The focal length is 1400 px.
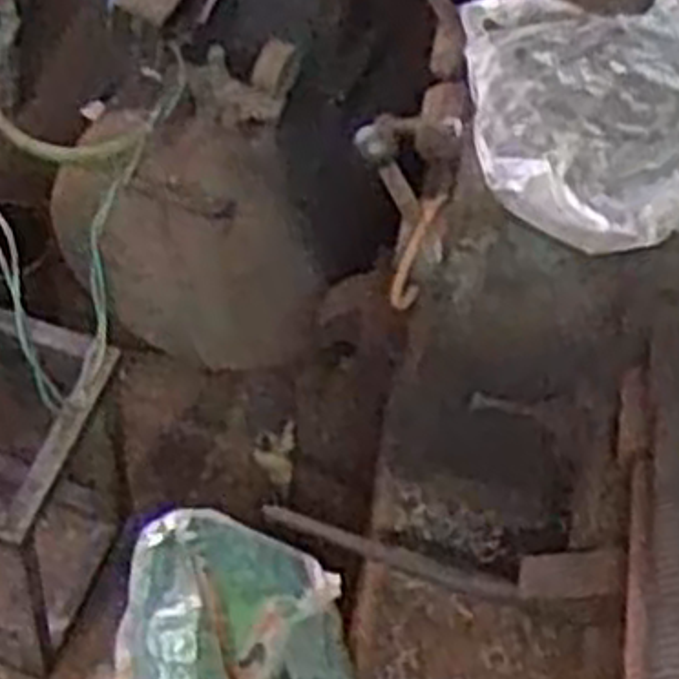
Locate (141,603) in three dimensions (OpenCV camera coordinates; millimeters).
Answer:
(-141, 188, 1000)

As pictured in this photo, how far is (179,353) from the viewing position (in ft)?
5.133

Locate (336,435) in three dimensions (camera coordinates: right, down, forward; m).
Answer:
(-0.004, 0.106, 1.578)

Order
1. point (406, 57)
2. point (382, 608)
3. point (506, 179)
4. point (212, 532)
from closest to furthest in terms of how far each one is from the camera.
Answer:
point (506, 179) < point (212, 532) < point (382, 608) < point (406, 57)

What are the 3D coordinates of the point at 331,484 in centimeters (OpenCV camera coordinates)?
(-1.0, 16.4, 160.8)

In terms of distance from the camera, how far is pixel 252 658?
116.7cm

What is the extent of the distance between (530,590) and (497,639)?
0.175 metres

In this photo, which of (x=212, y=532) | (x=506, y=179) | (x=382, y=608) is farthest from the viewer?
(x=382, y=608)

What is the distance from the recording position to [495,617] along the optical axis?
46.26 inches

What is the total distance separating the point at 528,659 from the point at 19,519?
45.4cm

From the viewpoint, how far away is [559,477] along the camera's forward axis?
1.136 metres

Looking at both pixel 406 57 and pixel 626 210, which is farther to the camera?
pixel 406 57

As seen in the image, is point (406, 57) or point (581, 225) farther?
point (406, 57)

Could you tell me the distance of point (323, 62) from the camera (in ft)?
4.204

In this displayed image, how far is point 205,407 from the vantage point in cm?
162.3

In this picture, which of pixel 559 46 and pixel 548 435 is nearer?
pixel 559 46

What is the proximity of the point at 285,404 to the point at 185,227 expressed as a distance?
313mm

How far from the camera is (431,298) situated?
3.341 feet

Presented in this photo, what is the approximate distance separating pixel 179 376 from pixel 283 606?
0.540m

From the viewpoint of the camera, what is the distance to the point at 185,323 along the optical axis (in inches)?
59.40

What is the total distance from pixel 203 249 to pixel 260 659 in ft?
1.351

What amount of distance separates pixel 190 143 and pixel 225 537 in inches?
17.59

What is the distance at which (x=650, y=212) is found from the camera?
888 millimetres
